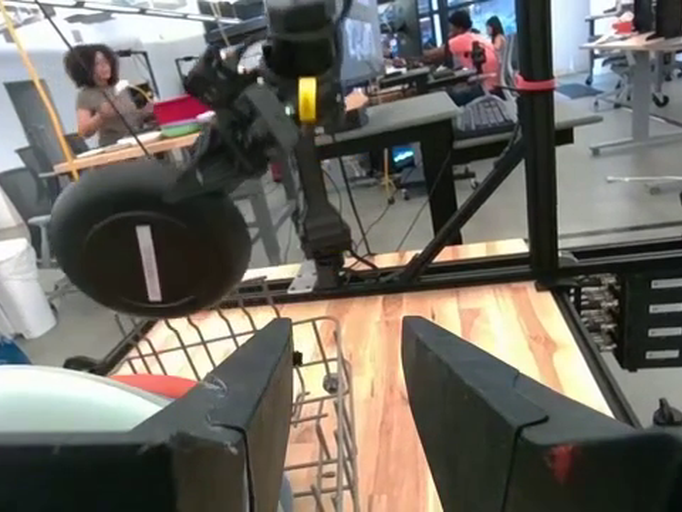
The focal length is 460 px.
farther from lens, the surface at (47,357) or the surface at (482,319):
surface at (47,357)
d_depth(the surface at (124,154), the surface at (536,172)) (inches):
60.3
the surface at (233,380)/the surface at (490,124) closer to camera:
surface at (233,380)
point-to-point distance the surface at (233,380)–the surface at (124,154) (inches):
98.2
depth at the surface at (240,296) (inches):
35.9
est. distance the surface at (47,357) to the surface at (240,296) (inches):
79.1
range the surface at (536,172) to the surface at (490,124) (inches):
23.6
